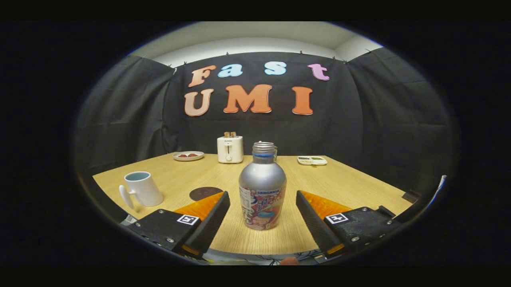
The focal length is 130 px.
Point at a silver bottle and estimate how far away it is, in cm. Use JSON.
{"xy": [262, 187], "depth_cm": 16.6}
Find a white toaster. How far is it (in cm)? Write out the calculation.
Location: (229, 149)
Endpoints: (217, 150), (243, 149)
Apparent size = sqrt((243 - 217)^2 + (150 - 149)^2) = 26 px
True size: about 14.7 cm
Distance = focal length * true size / apparent size = 130 * 14.7 / 26 = 73.5 cm
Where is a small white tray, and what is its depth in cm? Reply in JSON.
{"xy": [312, 160], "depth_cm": 69.3}
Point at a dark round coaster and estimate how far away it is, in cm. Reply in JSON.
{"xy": [203, 193], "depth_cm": 33.9}
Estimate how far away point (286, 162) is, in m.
0.741
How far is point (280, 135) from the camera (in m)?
0.944
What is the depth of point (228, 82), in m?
0.937
